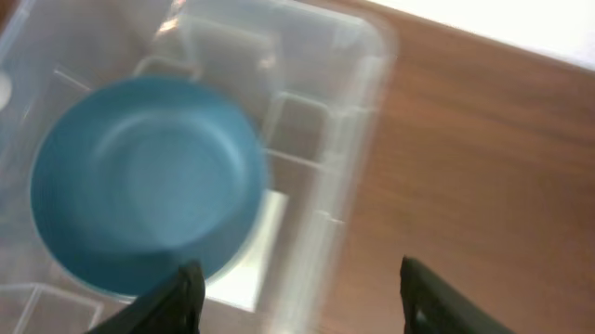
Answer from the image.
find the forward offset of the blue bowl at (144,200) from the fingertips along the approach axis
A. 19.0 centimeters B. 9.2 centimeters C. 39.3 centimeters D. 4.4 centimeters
A
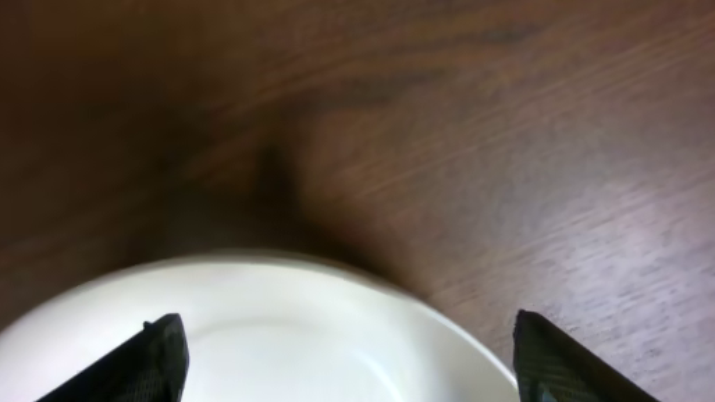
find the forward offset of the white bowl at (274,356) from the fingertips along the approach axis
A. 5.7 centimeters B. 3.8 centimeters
A
